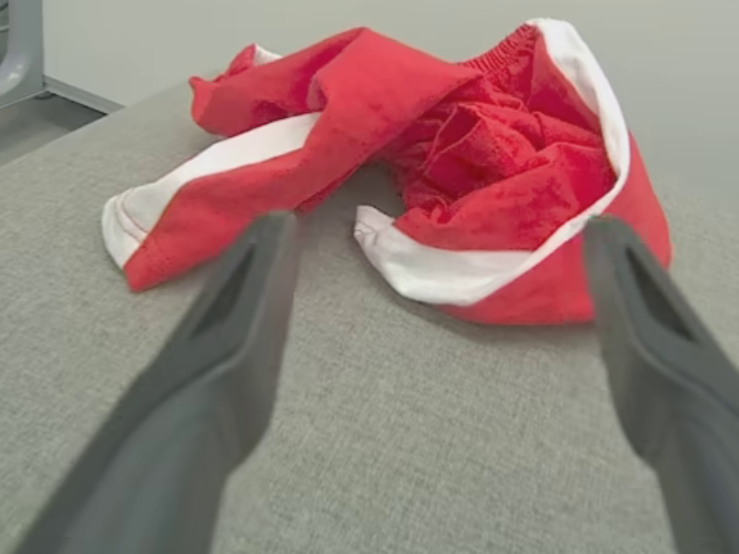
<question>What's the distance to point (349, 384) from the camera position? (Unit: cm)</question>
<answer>26.9</answer>
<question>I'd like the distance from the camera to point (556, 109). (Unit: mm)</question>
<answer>330</answer>
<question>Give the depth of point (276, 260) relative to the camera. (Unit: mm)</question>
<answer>98</answer>
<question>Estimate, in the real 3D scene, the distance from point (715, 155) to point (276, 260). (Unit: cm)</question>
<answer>74.7</answer>
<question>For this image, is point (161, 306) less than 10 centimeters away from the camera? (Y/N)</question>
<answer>N</answer>
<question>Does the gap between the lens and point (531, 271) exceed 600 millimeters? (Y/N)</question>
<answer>N</answer>
